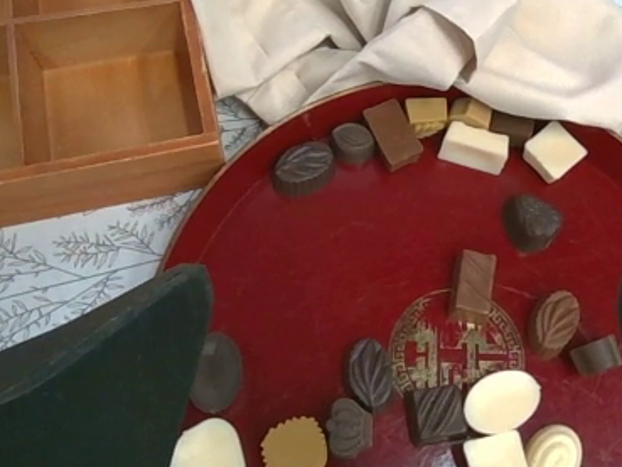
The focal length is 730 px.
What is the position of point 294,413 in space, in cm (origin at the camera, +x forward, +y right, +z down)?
(35.4, -0.6, 8.5)

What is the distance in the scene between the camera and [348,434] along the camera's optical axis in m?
0.338

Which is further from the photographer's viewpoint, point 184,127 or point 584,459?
point 184,127

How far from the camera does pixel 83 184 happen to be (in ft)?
1.207

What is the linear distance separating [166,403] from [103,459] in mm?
25

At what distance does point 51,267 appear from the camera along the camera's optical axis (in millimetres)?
386

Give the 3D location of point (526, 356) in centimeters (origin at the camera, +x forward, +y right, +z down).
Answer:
(36.2, 11.0, 6.3)

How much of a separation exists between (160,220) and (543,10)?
24.4 cm

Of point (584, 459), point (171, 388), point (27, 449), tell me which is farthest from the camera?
point (584, 459)

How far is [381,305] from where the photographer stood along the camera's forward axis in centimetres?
37.3

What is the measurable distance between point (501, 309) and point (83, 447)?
299mm

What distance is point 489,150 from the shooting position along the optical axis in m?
0.385

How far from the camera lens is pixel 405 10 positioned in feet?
1.277

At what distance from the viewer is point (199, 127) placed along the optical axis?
39.9cm

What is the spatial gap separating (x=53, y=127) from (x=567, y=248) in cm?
28.4

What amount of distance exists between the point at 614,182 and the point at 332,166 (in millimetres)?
160

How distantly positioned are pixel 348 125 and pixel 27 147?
0.516 ft

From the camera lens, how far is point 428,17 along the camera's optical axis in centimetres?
35.0

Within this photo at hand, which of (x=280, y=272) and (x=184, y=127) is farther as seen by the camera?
(x=184, y=127)

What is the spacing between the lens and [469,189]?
1.291 feet

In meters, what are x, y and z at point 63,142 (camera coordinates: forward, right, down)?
(0.405, -0.129, -0.049)

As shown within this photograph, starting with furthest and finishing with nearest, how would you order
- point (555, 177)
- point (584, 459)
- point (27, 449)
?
point (555, 177) > point (584, 459) > point (27, 449)

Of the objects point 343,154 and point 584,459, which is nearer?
point 584,459
